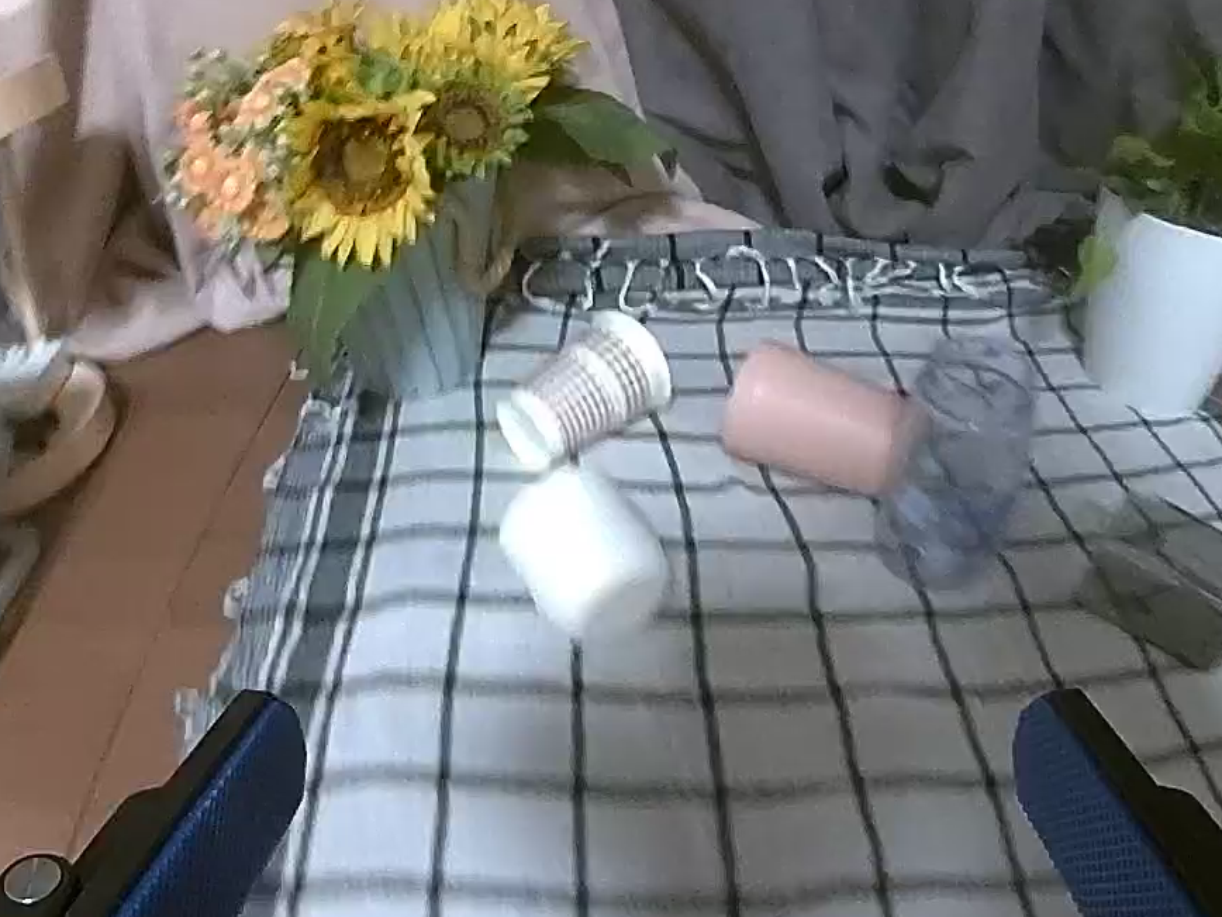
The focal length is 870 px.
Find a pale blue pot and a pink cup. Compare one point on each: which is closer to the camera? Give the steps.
Pale blue pot: at (418, 326), depth ≈ 55.6 cm
Pink cup: at (815, 433), depth ≈ 48.5 cm
Compare the depths: 48.5 < 55.6
Closer: pink cup
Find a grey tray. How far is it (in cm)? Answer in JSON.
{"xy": [1169, 576], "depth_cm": 38.5}
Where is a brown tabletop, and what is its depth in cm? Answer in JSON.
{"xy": [104, 620], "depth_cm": 41.9}
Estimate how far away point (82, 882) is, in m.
0.066
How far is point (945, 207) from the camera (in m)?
0.663
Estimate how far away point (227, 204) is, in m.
0.400
